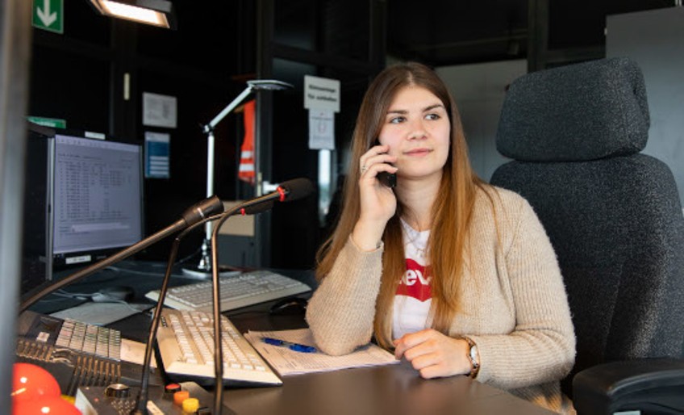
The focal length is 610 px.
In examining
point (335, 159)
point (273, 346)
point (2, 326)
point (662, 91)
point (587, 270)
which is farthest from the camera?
point (335, 159)

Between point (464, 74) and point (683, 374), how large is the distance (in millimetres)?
6198

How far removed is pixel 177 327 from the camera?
1085mm

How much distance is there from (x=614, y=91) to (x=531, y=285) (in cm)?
44

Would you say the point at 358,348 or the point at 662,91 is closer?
the point at 358,348

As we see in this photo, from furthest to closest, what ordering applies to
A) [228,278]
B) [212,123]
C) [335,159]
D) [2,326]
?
[335,159] → [212,123] → [228,278] → [2,326]

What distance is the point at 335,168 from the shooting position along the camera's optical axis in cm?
424

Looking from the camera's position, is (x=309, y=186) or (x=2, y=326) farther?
(x=309, y=186)

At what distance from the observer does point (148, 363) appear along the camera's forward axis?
2.44 ft

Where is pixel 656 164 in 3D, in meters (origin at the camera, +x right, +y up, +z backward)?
(0.65, 0.09, -1.26)

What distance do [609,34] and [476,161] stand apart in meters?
3.09

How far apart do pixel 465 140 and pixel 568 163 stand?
0.24 metres

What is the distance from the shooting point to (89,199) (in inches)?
65.7

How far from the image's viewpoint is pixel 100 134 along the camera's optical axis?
173 cm

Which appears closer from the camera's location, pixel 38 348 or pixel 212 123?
pixel 38 348

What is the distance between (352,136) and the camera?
1.55 m

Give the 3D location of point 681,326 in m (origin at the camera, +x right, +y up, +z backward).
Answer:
(0.68, -0.24, -1.21)

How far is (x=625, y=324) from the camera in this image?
1237mm

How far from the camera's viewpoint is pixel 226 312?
58.7 inches

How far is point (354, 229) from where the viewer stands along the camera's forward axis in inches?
51.5

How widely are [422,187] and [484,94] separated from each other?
5.51 meters

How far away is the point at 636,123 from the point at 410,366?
697mm

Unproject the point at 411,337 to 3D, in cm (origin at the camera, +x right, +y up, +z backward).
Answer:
(12, -22, -104)
